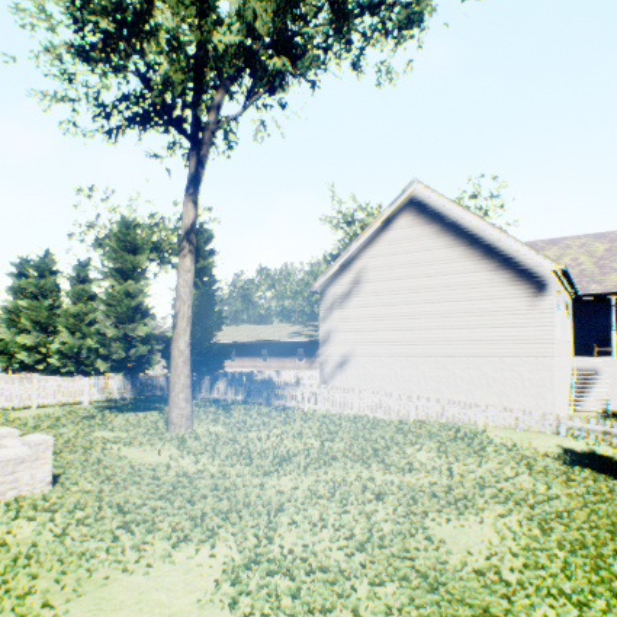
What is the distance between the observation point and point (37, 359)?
39.2 meters

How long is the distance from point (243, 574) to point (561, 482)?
26.8 ft

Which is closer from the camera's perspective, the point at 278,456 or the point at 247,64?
the point at 278,456

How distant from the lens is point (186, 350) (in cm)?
1524

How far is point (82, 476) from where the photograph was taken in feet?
29.7

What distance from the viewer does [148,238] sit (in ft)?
176

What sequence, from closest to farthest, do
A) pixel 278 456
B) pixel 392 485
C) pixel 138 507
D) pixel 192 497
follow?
pixel 138 507 < pixel 192 497 < pixel 392 485 < pixel 278 456

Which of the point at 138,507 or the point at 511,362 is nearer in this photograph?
the point at 138,507

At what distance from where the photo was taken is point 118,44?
48.9 feet

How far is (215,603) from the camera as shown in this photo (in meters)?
4.92

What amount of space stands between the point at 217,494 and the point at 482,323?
577 inches

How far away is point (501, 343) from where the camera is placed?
1926 centimetres

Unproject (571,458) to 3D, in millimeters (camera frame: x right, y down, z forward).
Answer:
(7315, 4243, 13309)

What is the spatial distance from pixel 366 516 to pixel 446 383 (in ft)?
43.8

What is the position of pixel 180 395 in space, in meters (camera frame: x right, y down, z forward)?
(-4.25, 2.92, 14.93)

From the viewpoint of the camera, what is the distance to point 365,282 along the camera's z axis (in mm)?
22649

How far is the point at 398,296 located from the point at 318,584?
17.1 m

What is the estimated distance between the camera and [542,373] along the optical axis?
1840 cm

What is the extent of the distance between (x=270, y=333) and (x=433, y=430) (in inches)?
1583

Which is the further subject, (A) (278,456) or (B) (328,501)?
(A) (278,456)

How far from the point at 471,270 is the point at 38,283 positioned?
120ft

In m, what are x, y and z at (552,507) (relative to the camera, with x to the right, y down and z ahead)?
(4.55, 3.76, 8.81)

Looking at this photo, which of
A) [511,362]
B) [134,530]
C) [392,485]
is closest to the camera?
[134,530]
